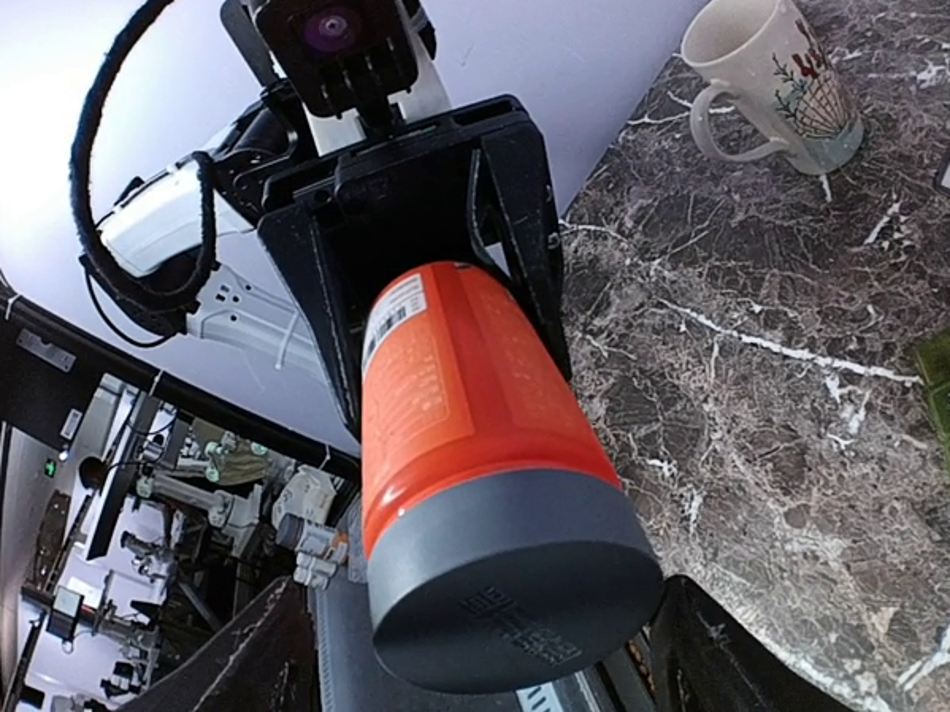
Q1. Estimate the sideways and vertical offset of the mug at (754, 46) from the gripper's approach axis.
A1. The gripper should go 0.170m right and 0.129m up.

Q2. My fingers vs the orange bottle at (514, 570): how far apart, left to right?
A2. From here, 0.005m right.

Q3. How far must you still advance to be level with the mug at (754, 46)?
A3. The mug at (754, 46) is 0.267m ahead.

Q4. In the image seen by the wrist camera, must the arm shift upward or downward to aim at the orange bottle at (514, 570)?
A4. I'd say up.

